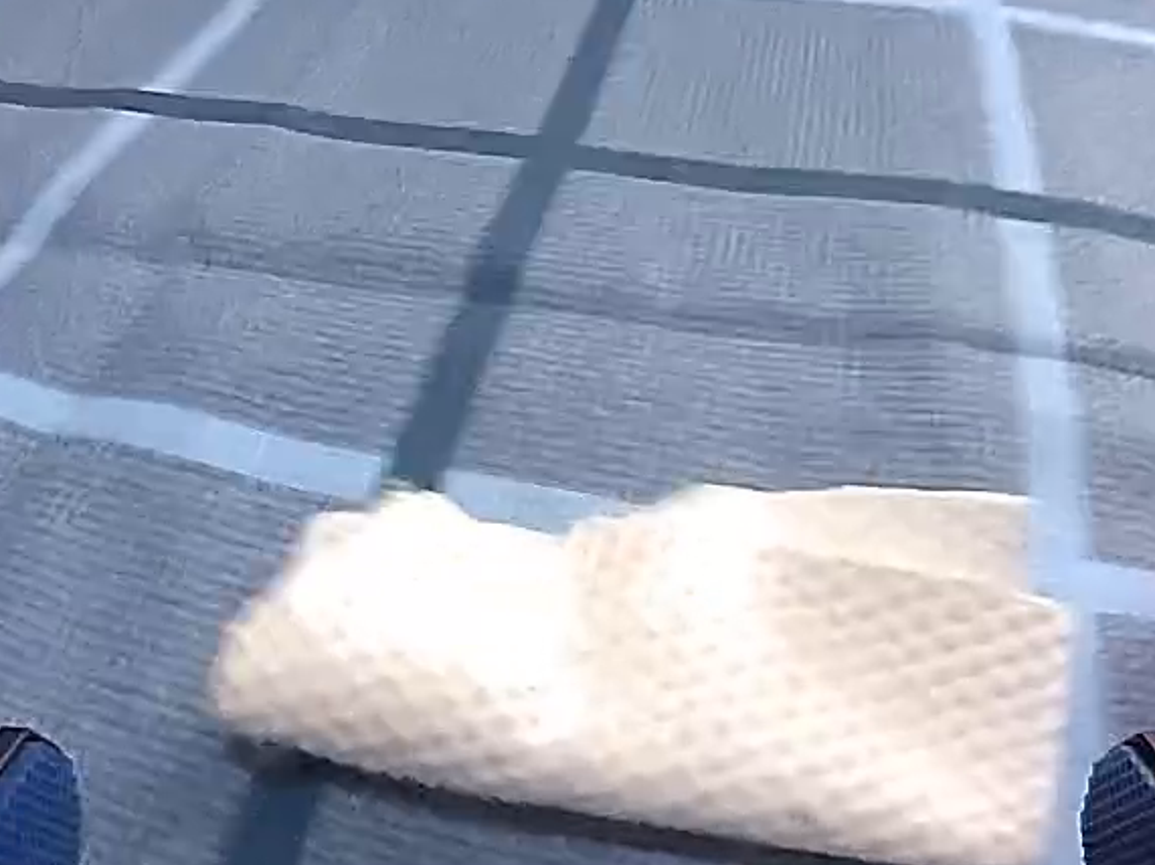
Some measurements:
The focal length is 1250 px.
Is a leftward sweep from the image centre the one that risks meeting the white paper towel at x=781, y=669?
No.
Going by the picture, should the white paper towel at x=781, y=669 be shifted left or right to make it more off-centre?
Right.
